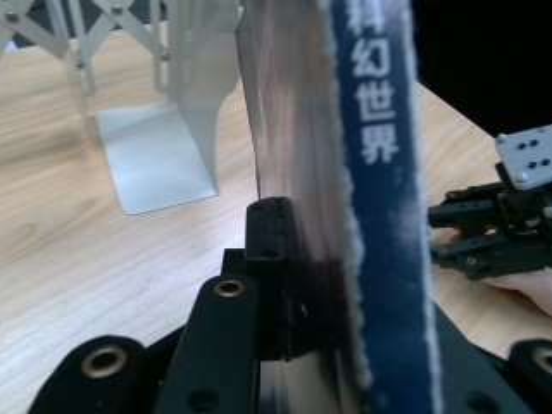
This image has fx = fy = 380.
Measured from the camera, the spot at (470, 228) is 33 cm away.
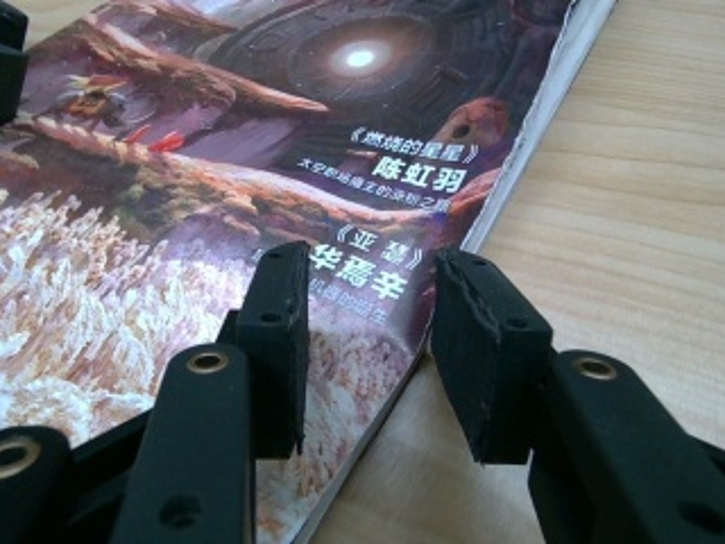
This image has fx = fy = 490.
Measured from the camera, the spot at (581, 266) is 13 cm away.
